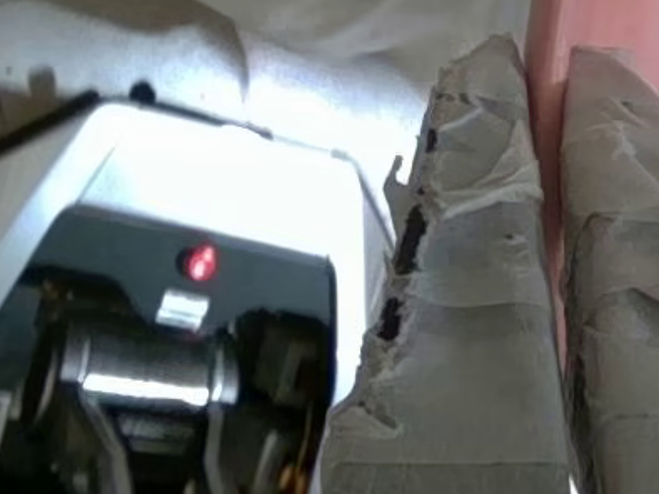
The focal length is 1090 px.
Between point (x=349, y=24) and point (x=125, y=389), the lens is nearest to point (x=349, y=24).
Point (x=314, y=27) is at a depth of 84cm.
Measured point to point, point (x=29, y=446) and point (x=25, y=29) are 41cm apart.
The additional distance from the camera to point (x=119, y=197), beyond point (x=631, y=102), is 82cm.
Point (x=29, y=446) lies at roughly 102cm from the camera.
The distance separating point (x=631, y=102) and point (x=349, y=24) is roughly 72cm.
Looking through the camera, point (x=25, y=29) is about 111cm away.
